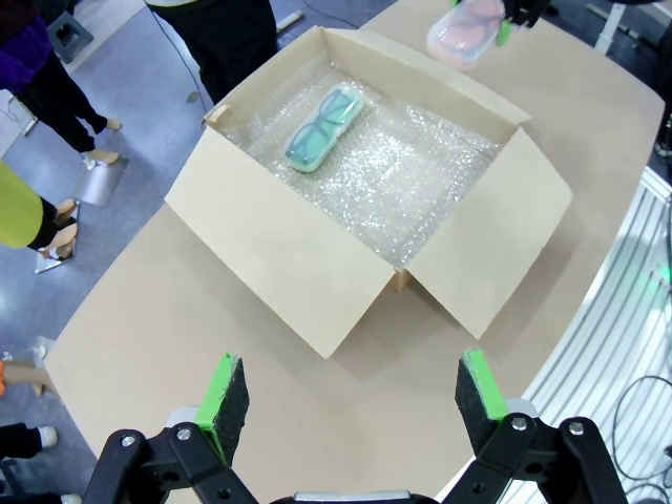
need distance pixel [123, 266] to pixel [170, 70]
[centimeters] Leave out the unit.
200.3

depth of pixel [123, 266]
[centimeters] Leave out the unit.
56.8

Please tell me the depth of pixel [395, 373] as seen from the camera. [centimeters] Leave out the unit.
46.0

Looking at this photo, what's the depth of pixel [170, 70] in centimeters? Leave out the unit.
203.4

